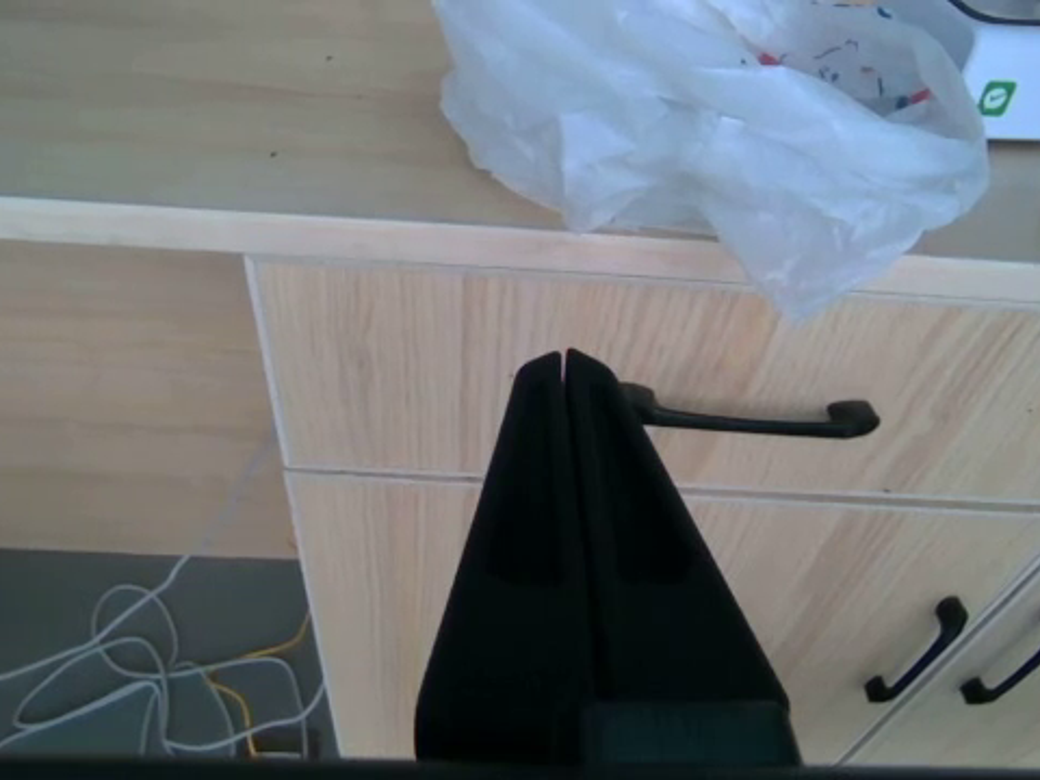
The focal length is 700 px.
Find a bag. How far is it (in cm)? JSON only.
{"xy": [761, 122], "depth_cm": 19.4}
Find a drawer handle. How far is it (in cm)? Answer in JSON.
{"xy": [950, 609], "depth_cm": 44.8}
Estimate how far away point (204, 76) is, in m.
0.35
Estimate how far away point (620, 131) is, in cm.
18.1
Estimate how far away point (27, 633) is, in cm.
105.3
